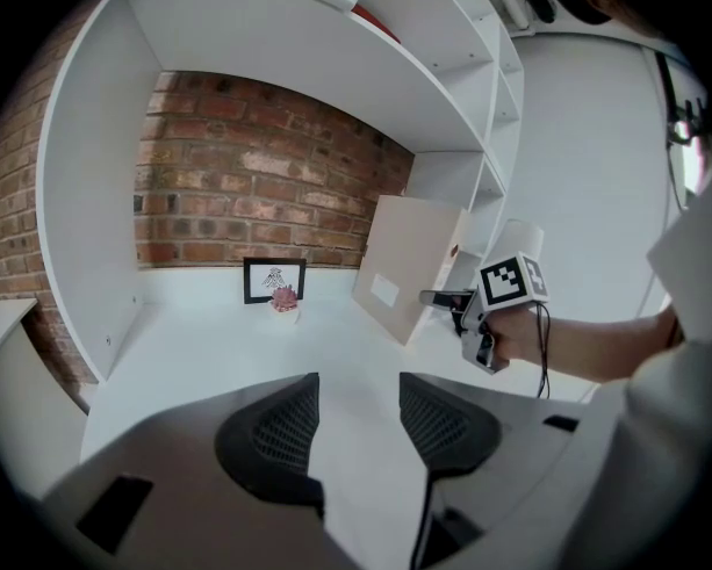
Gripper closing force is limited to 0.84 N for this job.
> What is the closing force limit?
The closing force limit is 0.84 N.
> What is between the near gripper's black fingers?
Nothing, they're empty
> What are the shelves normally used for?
They are used for storing or displaying things.
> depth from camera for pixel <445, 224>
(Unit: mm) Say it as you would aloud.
Three hundred thirty-five millimetres.
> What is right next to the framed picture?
Plant
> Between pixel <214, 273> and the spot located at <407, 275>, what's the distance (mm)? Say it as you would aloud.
Four hundred fifty-two millimetres.
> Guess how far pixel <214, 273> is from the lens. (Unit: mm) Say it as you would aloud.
Three hundred forty-three millimetres.
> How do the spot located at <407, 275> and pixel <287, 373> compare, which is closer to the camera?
Pixel <287, 373>.
